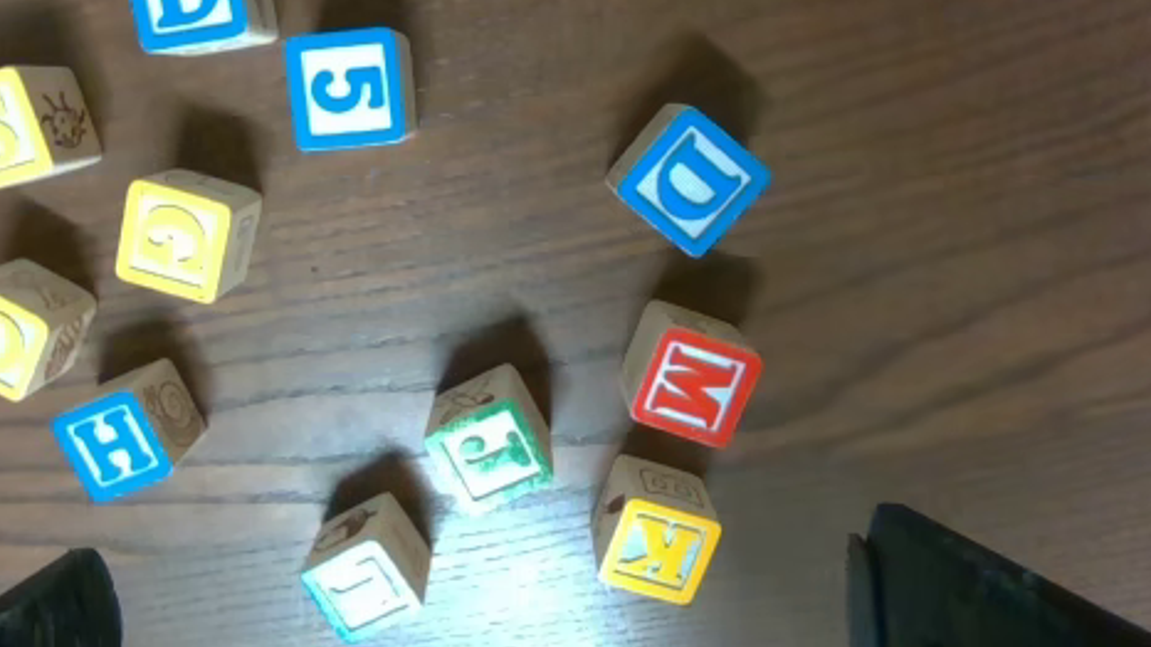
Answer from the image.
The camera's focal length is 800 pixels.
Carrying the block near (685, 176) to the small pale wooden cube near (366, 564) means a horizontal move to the left in the frame.
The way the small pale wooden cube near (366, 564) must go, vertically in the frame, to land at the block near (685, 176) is up.
